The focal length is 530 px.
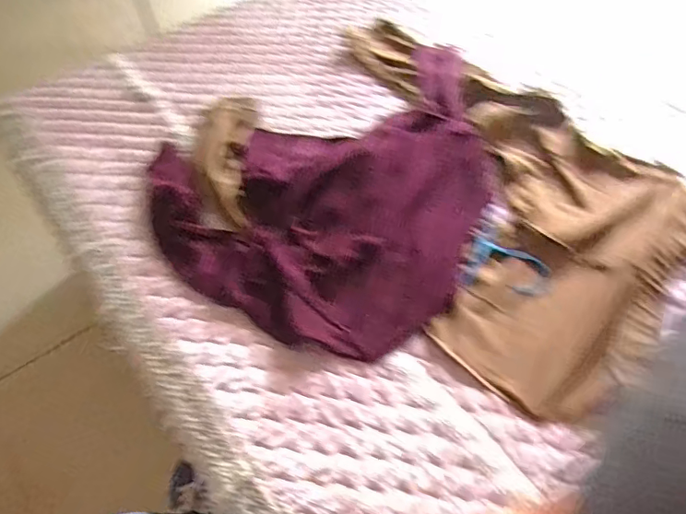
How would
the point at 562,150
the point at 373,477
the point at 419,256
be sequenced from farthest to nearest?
the point at 562,150
the point at 419,256
the point at 373,477

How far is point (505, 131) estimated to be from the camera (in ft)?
2.555

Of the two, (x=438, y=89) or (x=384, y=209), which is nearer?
(x=384, y=209)

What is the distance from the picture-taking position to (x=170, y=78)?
947 millimetres

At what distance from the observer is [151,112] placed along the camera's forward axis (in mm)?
888

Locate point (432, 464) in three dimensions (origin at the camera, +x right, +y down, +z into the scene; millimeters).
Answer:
(92, 213, 540)

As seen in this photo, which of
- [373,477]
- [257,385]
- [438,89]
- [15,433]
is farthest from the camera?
[15,433]

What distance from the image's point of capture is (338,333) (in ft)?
2.095

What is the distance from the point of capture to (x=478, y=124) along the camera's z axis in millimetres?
783

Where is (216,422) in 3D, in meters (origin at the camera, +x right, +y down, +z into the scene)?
(-0.140, 0.182, 0.576)

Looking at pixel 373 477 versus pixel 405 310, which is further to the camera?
pixel 405 310

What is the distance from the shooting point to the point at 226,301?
65.7cm

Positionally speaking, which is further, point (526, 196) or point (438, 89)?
point (438, 89)

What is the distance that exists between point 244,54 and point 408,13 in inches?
13.32

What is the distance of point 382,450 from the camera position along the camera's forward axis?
55.1cm

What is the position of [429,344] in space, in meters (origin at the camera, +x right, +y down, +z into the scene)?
(0.100, 0.102, 0.609)

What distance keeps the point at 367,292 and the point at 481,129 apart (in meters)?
0.316

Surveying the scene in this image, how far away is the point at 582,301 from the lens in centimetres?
60.9

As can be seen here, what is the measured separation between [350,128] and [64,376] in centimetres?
83.8

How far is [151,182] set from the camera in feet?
2.548

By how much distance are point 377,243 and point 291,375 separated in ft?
0.654

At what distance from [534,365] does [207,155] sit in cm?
53.0

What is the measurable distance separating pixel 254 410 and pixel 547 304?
358 mm
